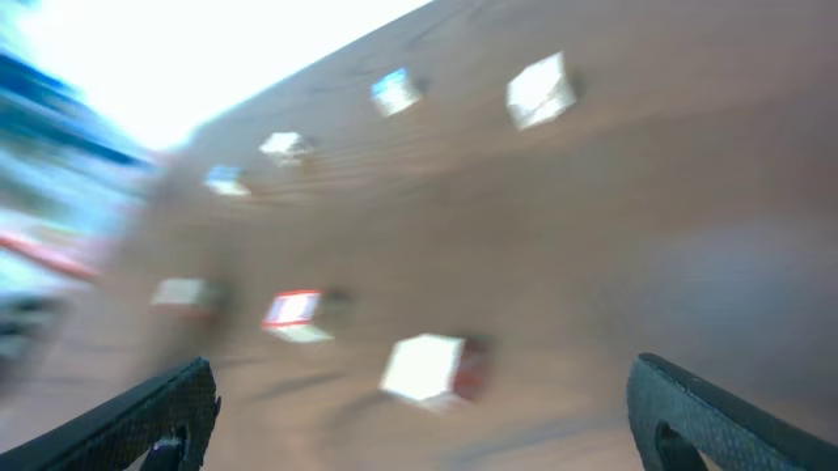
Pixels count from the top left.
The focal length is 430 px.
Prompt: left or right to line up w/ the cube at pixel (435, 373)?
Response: Right, I think.

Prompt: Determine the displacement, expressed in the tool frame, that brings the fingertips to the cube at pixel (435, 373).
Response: The fingertips will meet the cube at pixel (435, 373) after a gripper-frame move of 0.4 inches right, 3.6 inches down and 4.1 inches forward.

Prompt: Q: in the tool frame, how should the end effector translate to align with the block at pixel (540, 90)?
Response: Move 3.5 inches right and 1.5 inches up to align with the block at pixel (540, 90).

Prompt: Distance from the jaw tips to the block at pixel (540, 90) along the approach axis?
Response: That'd be 10.1 inches.

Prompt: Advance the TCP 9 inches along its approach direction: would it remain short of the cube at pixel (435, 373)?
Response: no

